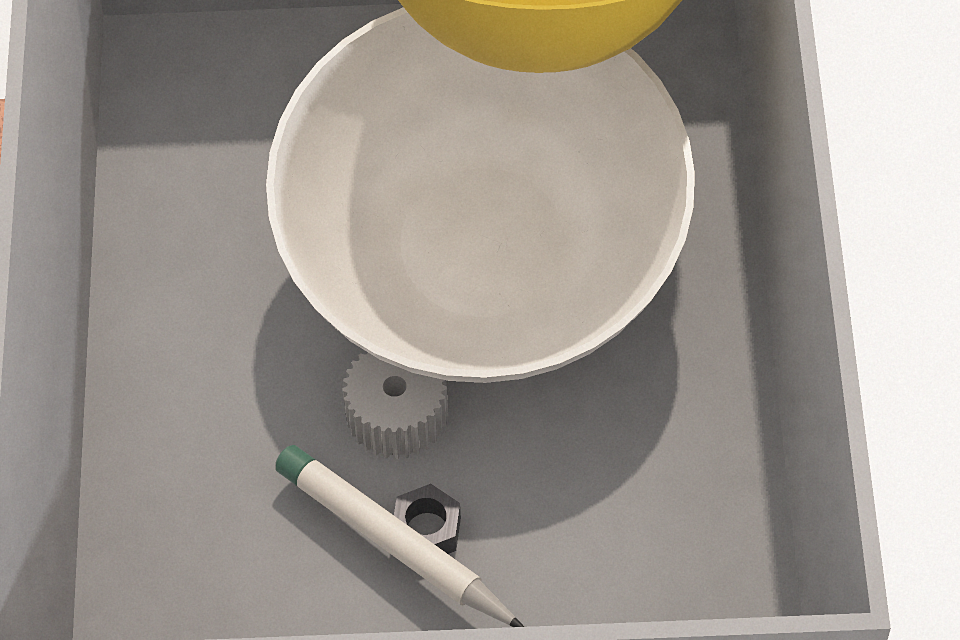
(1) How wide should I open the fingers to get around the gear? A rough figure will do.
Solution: 44 mm
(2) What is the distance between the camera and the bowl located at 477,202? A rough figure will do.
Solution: 1096 mm
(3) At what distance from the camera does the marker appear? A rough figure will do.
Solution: 1013 mm
